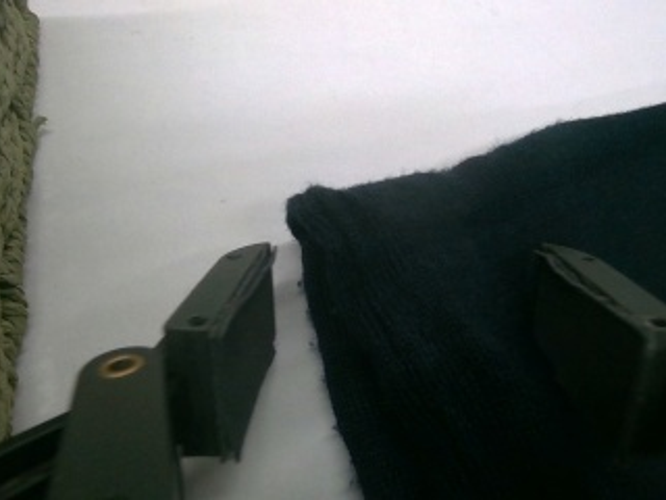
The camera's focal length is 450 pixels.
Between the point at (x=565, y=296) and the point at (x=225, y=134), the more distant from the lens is the point at (x=225, y=134).
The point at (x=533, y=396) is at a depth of 81 millimetres.
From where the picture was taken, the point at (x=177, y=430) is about 67 millimetres away.
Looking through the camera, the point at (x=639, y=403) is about 63 millimetres away.
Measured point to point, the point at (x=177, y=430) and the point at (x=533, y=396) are 61 millimetres apart.
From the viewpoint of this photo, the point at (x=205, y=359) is 66 millimetres away.
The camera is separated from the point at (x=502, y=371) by 82 millimetres.
